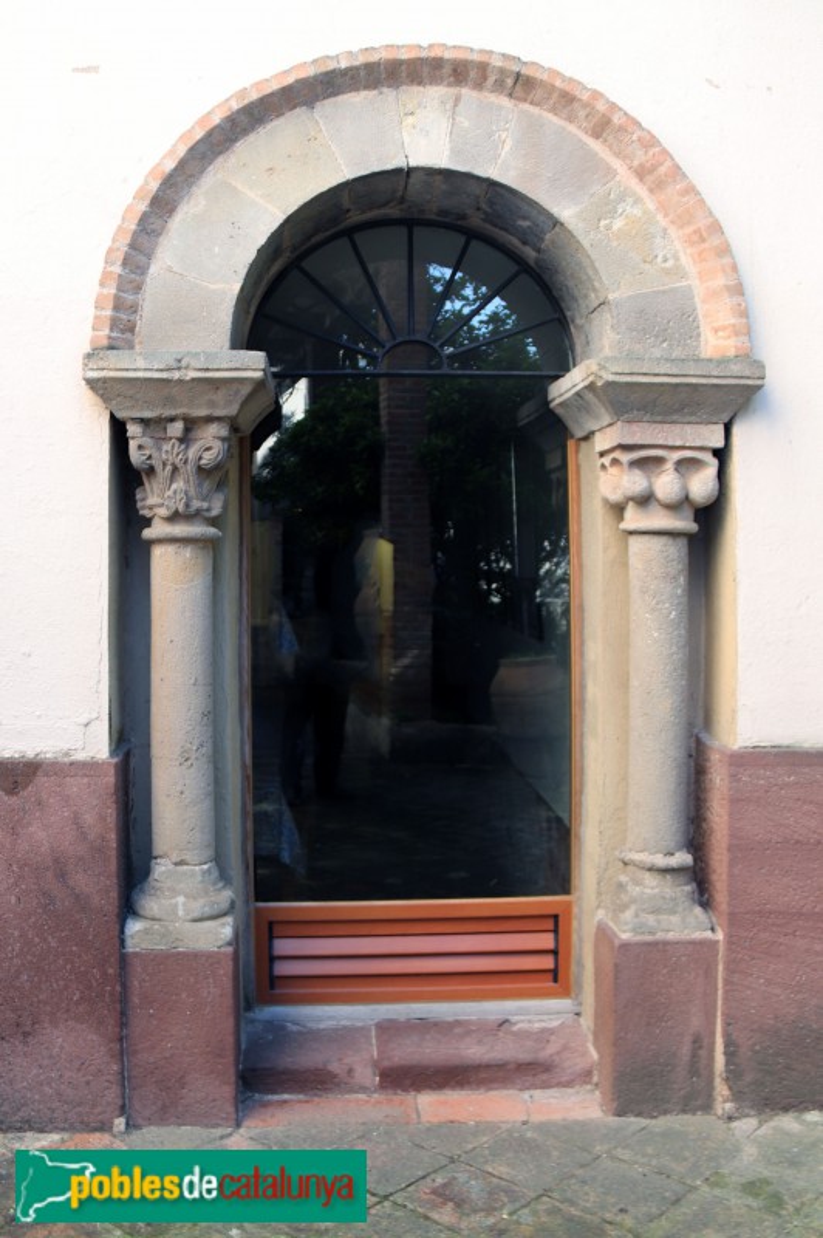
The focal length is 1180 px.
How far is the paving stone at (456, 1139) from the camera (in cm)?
416.0
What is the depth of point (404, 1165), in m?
3.99
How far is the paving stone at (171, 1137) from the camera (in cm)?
413.3
